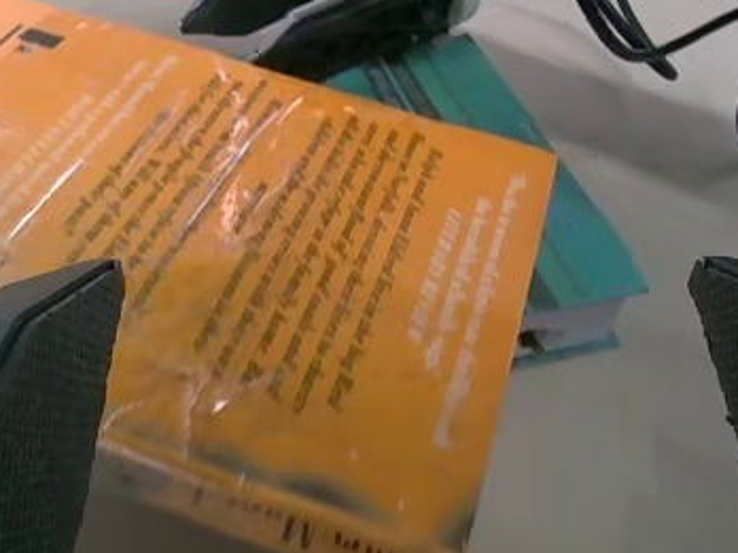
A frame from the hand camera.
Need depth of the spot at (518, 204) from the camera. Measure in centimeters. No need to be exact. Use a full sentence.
The spot at (518, 204) is at a depth of 26 centimeters.
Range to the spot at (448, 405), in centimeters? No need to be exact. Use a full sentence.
Relative to the camera, the spot at (448, 405) sits at a depth of 20 centimeters.
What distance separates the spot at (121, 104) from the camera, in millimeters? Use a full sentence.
The spot at (121, 104) sits 259 millimeters from the camera.
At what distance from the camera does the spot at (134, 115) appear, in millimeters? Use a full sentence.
The spot at (134, 115) is at a depth of 257 millimeters.
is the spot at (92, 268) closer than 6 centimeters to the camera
No
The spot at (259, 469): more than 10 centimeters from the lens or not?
Yes
